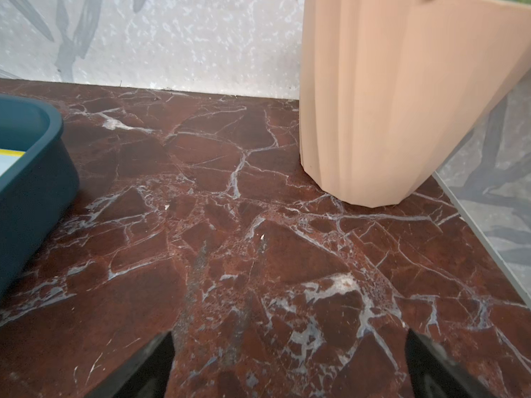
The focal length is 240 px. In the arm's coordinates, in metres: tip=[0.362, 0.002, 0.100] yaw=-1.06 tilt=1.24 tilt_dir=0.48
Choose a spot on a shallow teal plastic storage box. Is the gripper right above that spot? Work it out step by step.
Shallow teal plastic storage box: at (3, 226)
Spot straight below the gripper: (273, 390)
Error right in the picture ≈ -0.185 m
Error up in the picture ≈ 0.069 m
Picture right, in the arm's axes = (cos(yaw), sin(yaw)) = (cos(-1.06), sin(-1.06)) = (0.489, -0.872)
Picture up, in the arm's axes = (-sin(yaw), cos(yaw)) = (0.872, 0.489)
Move = error right × picture right + error up × picture up = -0.185 × (0.489, -0.872) + 0.069 × (0.872, 0.489) = (-0.030, 0.195) m
New position = tip + move = (0.362, 0.002) + (-0.030, 0.195) = (0.332, 0.197) m
Distance to move = √((-0.030)² + 0.195²) = 0.197 m
Lined up (within 0.02 m)? 0.197 ≥ 0.02, so no
